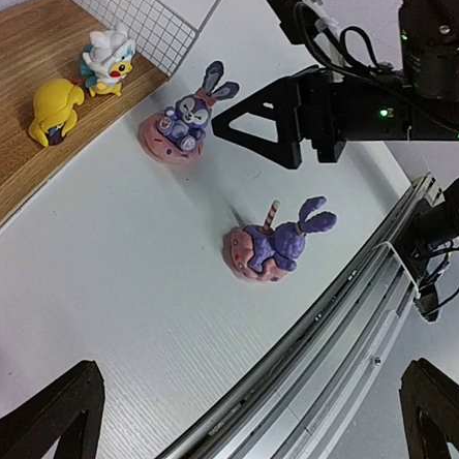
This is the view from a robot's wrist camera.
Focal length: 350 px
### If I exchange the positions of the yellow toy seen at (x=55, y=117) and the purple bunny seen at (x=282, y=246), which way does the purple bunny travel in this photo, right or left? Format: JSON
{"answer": "left"}

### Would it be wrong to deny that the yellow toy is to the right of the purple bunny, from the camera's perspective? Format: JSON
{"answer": "no"}

